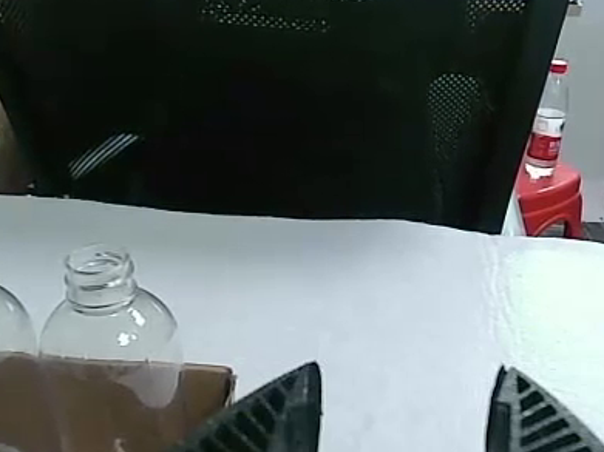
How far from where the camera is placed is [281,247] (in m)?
0.466

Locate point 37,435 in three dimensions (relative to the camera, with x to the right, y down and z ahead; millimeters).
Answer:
(-94, 75, 255)

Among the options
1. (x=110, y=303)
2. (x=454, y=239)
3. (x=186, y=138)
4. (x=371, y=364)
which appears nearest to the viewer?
(x=110, y=303)

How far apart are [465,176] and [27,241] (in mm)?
365

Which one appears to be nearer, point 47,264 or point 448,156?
point 47,264

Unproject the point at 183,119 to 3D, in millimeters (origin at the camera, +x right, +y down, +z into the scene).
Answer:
(-105, -94, 642)

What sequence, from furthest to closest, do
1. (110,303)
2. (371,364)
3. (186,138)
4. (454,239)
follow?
1. (186,138)
2. (454,239)
3. (371,364)
4. (110,303)

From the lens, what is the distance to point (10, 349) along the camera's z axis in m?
0.233

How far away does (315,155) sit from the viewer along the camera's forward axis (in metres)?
0.639

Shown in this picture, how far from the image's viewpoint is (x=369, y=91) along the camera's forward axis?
1.925 ft

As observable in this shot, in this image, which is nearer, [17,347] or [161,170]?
[17,347]

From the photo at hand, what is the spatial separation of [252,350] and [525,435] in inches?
10.83

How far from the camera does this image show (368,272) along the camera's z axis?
44.1 cm

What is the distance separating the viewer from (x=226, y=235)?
0.479m

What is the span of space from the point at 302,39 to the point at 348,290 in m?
0.239

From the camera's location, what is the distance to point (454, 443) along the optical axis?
0.312m

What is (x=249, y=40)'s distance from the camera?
1.897 feet

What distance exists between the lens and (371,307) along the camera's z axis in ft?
1.338

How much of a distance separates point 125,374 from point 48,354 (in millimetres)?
25

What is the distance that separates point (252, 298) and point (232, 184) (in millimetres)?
278

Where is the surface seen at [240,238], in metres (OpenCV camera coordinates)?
(-0.041, 0.009, 0.476)

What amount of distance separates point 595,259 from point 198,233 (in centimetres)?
27.1

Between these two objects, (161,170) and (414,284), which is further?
(161,170)
